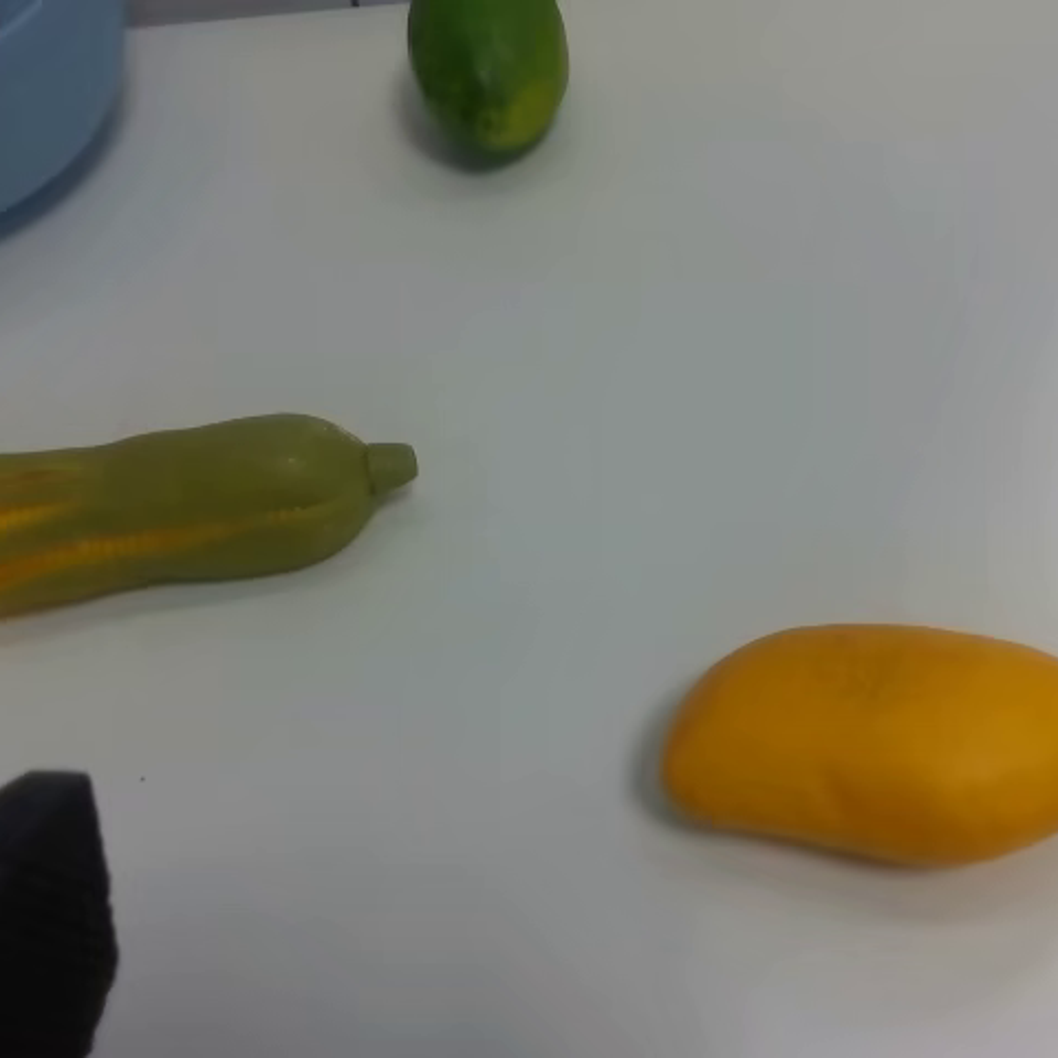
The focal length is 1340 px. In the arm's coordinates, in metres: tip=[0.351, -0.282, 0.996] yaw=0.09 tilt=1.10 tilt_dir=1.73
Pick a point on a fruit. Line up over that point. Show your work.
Fruit: at (922, 748)
Going straight down, the gripper lands: below the picture
Offset right in the picture ≈ 0.051 m
Offset up in the picture ≈ 0.118 m
Picture right, in the arm's axes = (cos(yaw), sin(yaw)) = (cos(0.09), sin(0.09)) = (0.996, 0.090)
Picture up, in the arm's axes = (-sin(yaw), cos(yaw)) = (-0.090, 0.996)
Move = offset right * picture right + offset up * picture up = 0.051 * (0.996, 0.090) + 0.118 * (-0.090, 0.996) = (0.040, 0.122) m
Goal = tip + move = (0.351, -0.282) + (0.040, 0.122) = (0.391, -0.160) m
Length of the move = sqrt(0.040^2 + 0.122^2) = 0.128 m
Lined up to begin with (within 0.02 m)? 0.128 >= 0.02, so no
